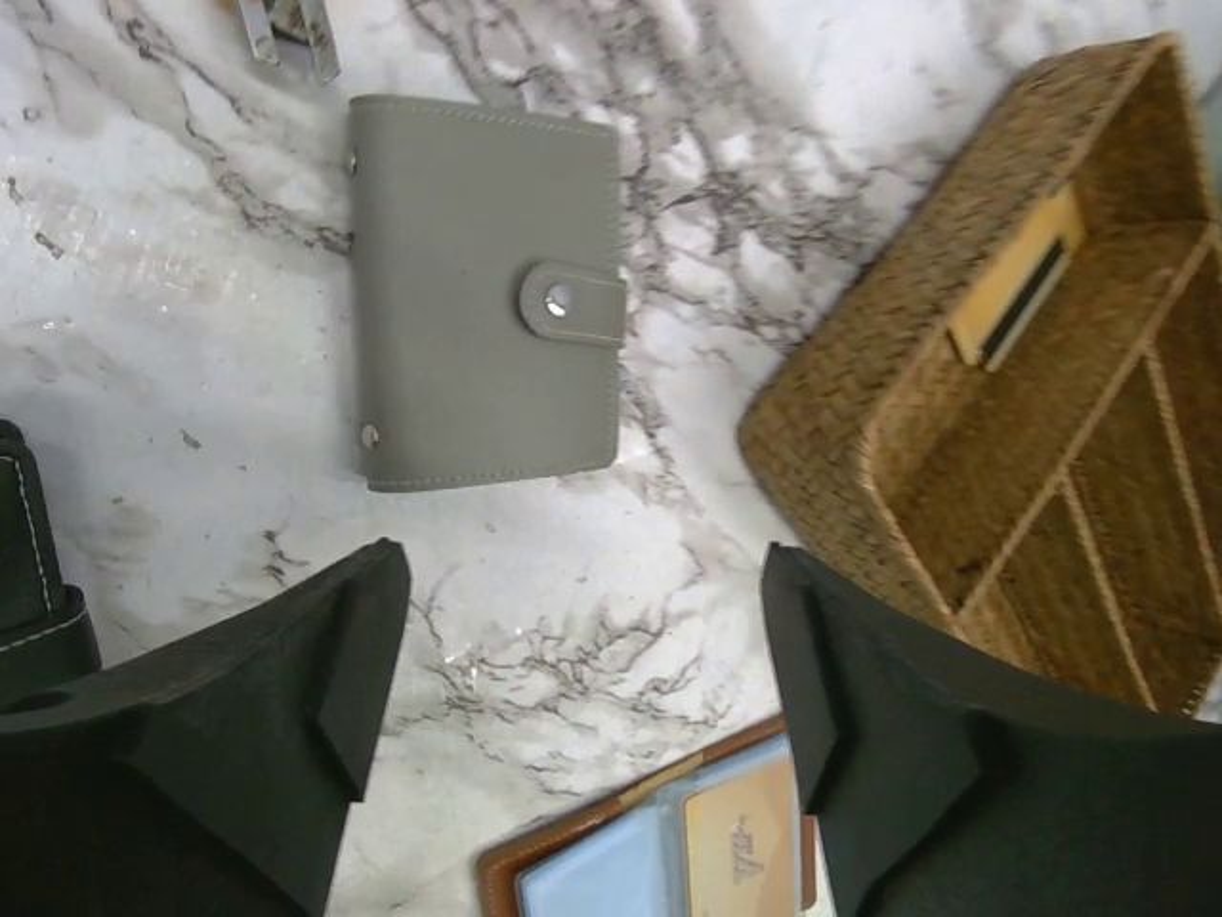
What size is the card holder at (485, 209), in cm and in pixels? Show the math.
True size ≈ 10.3 cm
Edge pixels: (487, 109), (492, 482)
Size in the image = √((492 - 487)² + (482 - 109)²) = 373 px
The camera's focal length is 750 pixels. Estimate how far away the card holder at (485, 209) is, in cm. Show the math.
Distance from the camera = focal length × true size / size in the image = 750 × 10.3 / 373 = 20.7 cm
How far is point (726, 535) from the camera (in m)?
0.30
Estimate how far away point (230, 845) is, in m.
0.08
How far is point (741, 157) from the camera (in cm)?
27.4
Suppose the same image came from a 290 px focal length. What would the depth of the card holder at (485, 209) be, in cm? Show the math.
Distance from the camera = focal length × true size / size in the image = 290 × 10.3 / 373 = 8.0 cm
